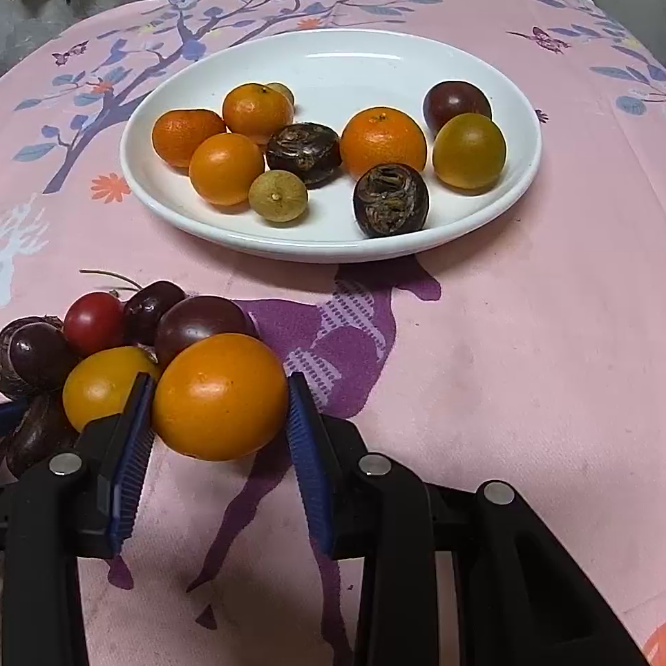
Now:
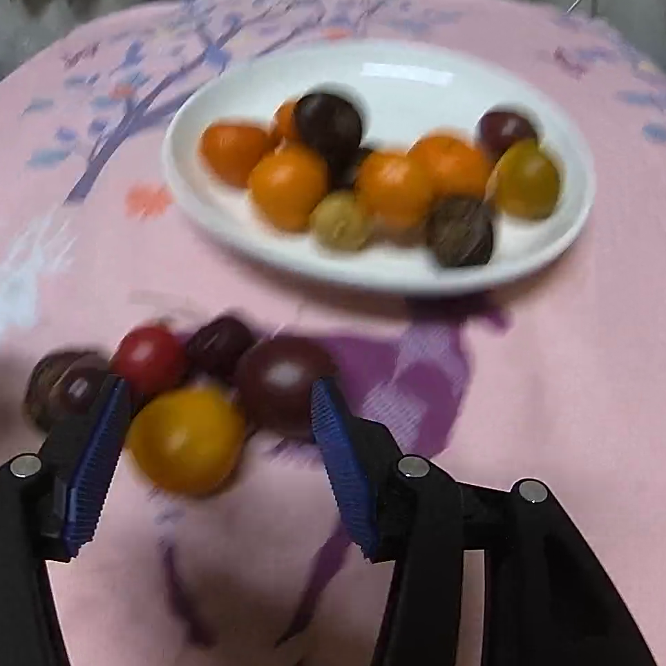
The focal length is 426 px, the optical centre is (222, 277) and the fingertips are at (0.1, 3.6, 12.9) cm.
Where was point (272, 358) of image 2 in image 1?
[189, 316]
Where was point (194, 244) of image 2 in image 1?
[145, 223]
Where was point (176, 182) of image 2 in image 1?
[129, 167]
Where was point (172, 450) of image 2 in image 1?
[96, 397]
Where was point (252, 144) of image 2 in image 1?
[198, 131]
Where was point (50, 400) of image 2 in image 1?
[5, 361]
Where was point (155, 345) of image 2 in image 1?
[97, 310]
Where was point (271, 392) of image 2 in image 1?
[185, 346]
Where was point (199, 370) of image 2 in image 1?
[135, 332]
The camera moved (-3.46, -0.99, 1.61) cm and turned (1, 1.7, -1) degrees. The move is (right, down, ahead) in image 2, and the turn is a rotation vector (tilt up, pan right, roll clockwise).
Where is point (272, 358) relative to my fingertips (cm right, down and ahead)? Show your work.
In image 1: (189, 316)
Lens distortion: small
Corrected for the turn = (189, 316) rotated by (-1, -1.7, 1) degrees = (175, 323)
Shift in x = 175 - 272 = -97 px
Pixels from centre = 175 - 222 = -47 px
Depth = (focal length · move right - pixels from centre · move ahead) / shift = (426 · (-3.46) - (-47) · 1.61) / (-97) = (-1473.96 - (-75.67)) / (-97) = -1398.29 / (-97) = 14.4 cm
Right of the camera = (x - centre x) · depth / focal length = (272 - 222) · 14.4 / 426 = 1.7 cm
Down from the camera = (y - centre y) · depth / focal length = (358 - 277) · 14.4 / 426 = 2.7 cm
From the fingertips = (right, down, depth) - fingertips = (1.7, 2.7, 14.4) - (0.1, 3.6, 12.9) = (1.6, -0.9, 1.5) cm
Is that point where the fingertips would close? no
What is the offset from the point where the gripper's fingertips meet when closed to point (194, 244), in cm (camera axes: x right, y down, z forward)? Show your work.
In image 1: (145, 223)
Lens distortion: small
Corrected for the turn = (145, 223) rotated by (-1, -1.7, 1) degrees = (133, 229)
Shift in x = 133 - 194 = -61 px
Pixels from centre = 133 - 222 = -89 px
Depth = (focal length · move right - pixels from centre · move ahead) / shift = (426 · (-3.46) - (-89) · 1.61) / (-61) = (-1473.96 - (-143.29)) / (-61) = -1330.67 / (-61) = 21.8 cm
Right of the camera = (x - centre x) · depth / focal length = (194 - 222) · 21.8 / 426 = -1.4 cm
Down from the camera = (y - centre y) · depth / focal length = (244 - 277) · 21.8 / 426 = -1.7 cm
From the fingertips = (right, down, depth) - fingertips = (-1.4, -1.7, 21.8) - (0.1, 3.6, 12.9) = (-1.5, -5.3, 8.9) cm
Is that point where the fingertips would close? no
